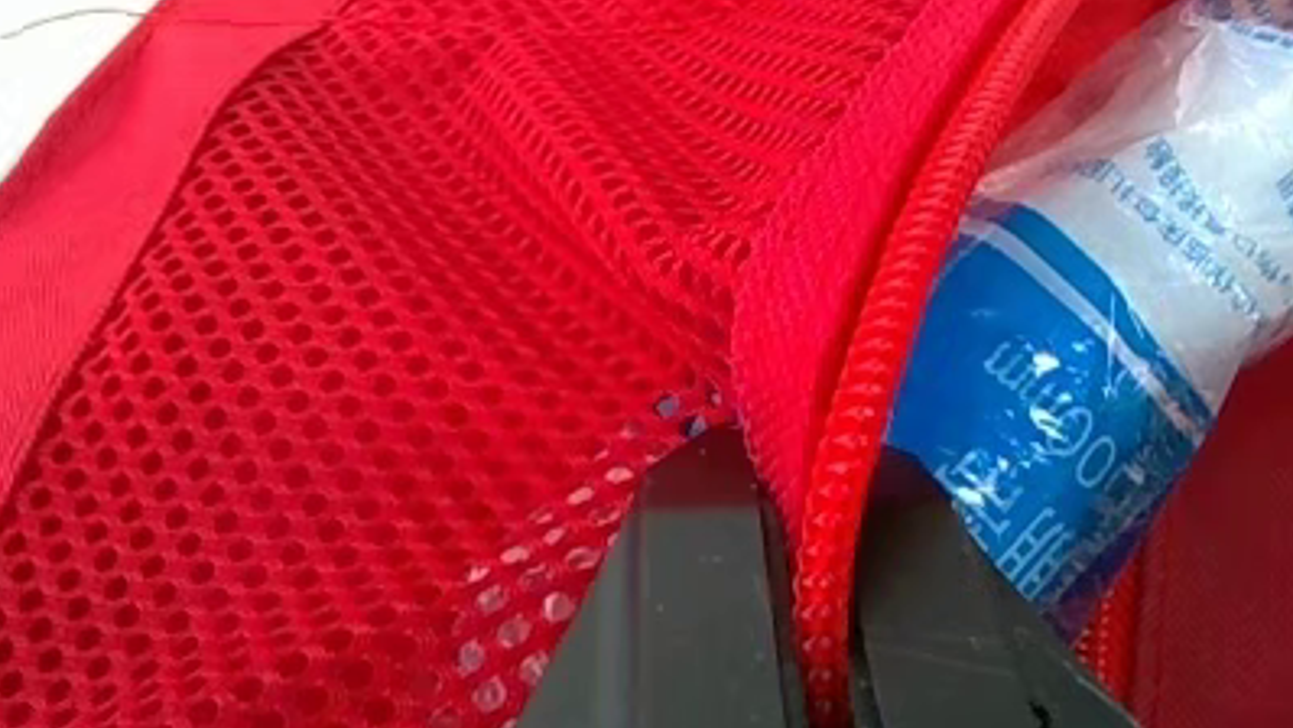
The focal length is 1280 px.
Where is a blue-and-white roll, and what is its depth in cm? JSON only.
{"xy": [1138, 323], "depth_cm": 11.3}
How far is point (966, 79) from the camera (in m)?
0.12
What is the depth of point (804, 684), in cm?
6.5
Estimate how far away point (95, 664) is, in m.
0.11
